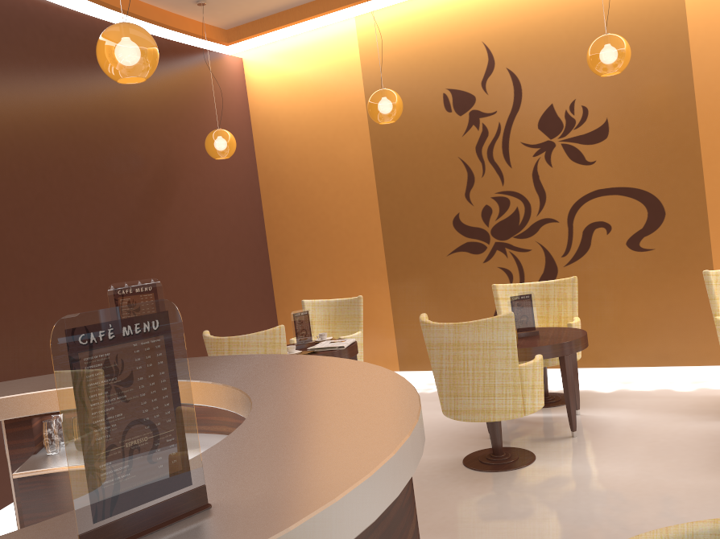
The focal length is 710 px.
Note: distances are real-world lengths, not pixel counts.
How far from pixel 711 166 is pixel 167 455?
5831 mm

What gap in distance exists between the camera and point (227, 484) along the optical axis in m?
1.51

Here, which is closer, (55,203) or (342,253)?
(55,203)

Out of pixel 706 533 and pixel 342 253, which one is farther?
pixel 342 253

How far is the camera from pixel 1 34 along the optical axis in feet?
17.2

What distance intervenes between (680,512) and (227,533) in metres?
3.09

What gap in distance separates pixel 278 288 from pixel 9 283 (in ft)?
11.9

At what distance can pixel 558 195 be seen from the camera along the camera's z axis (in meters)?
6.64

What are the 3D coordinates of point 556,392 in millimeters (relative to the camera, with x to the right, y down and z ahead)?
(1733, 1085, 6326)

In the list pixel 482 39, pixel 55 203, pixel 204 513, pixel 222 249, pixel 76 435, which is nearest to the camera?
pixel 76 435

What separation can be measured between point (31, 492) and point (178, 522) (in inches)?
74.1

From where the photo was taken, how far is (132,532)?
4.21ft

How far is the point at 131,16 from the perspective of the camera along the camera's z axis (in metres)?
6.54

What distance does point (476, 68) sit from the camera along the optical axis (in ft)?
22.6

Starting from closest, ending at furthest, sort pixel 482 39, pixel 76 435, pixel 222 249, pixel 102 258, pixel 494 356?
pixel 76 435 < pixel 494 356 < pixel 102 258 < pixel 482 39 < pixel 222 249

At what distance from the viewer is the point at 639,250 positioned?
6.34 meters

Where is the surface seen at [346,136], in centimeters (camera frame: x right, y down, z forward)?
(-14, -143, 767)

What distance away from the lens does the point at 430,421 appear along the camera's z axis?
5.87 metres

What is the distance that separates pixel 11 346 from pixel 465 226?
13.8ft

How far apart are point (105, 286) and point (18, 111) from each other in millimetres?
1570

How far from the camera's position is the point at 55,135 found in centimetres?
568

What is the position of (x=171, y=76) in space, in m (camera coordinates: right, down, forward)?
(-1.89, -1.94, 7.16)

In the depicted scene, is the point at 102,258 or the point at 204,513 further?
the point at 102,258
